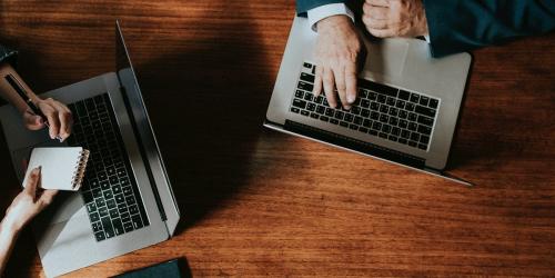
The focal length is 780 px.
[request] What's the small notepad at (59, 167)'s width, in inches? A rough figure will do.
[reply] 3 in
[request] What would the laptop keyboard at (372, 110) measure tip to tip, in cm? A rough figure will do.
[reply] 25 cm
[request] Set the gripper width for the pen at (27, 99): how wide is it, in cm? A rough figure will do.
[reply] 1 cm
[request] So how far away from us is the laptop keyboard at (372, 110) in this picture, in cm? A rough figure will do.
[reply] 138 cm
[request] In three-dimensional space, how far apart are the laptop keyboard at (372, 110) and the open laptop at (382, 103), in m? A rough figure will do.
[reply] 0.02 m
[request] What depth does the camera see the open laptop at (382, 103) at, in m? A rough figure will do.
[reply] 1.38 m
